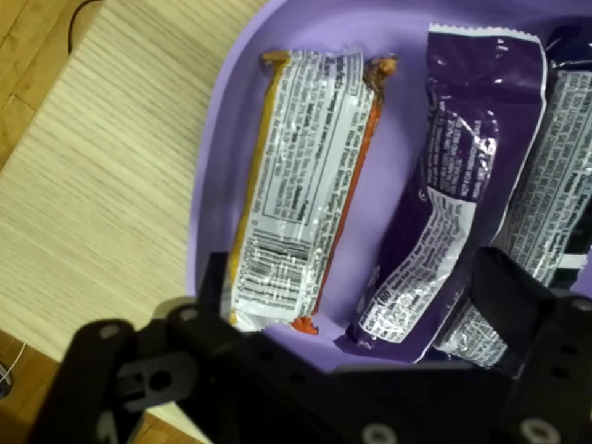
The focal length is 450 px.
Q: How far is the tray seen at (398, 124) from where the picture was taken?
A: ~18.9 cm
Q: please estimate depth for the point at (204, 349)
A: ~9.7 cm
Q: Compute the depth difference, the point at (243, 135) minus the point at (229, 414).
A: ~8.6 cm
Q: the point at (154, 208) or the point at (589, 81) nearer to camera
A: The point at (589, 81)
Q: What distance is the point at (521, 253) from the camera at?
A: ~18.6 cm
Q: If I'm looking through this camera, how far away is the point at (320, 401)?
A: ~7.7 cm
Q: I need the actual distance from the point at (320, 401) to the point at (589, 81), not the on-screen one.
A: ~14.9 cm
